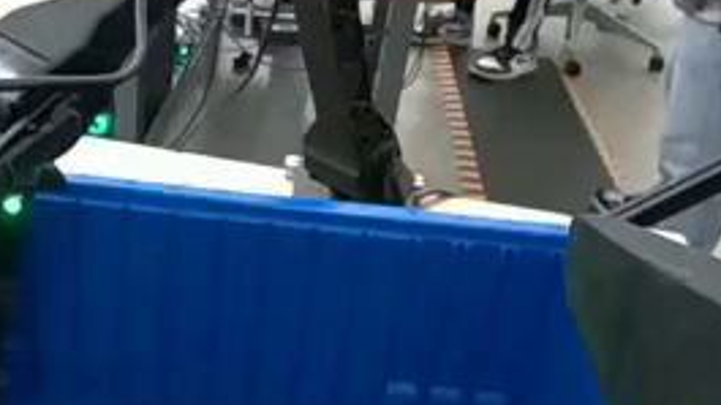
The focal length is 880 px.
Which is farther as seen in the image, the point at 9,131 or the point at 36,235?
the point at 36,235

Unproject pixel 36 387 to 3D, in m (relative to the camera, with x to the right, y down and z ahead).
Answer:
(-0.233, 0.134, 0.621)

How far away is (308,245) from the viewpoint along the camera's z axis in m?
0.593

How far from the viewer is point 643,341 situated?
10.0cm

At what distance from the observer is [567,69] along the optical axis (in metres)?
3.589

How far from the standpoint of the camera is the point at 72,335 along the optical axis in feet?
1.977

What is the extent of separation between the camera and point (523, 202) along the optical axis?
107.41 inches

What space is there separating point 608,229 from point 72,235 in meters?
0.510

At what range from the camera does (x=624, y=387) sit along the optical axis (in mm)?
104

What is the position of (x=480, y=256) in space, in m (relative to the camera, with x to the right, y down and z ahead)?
(0.075, 0.034, 0.606)

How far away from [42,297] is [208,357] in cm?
12.2

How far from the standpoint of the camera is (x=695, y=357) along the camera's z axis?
0.092m

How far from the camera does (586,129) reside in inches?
125.76

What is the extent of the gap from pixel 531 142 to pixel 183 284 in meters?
2.569

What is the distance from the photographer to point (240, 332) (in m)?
0.617

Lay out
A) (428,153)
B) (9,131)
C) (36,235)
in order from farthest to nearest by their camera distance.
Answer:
(428,153) > (36,235) > (9,131)

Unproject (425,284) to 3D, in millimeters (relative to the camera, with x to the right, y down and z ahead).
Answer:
(40, 53, 611)

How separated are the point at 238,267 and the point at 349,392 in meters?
0.126

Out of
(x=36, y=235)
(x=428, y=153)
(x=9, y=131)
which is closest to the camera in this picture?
(x=9, y=131)

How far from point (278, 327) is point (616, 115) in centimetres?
285.4

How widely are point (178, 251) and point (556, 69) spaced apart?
3.187 meters

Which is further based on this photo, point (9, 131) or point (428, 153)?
point (428, 153)
